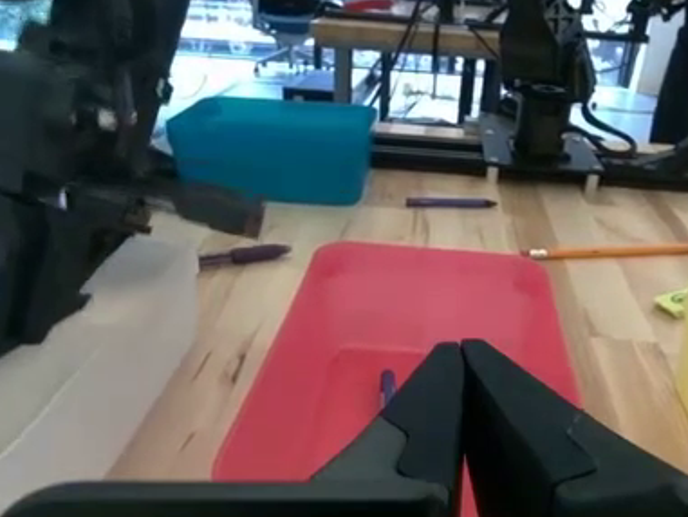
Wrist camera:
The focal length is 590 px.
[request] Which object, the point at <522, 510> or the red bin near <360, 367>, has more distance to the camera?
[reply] The red bin near <360, 367>.
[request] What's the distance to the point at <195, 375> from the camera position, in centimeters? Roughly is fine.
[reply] 33 cm.
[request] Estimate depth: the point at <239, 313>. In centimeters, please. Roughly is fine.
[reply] 39 cm.
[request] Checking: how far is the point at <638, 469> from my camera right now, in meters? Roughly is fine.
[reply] 0.06 m.
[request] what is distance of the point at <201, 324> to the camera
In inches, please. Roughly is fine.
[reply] 15 in.
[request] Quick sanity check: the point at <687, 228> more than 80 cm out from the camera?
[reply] Nope.
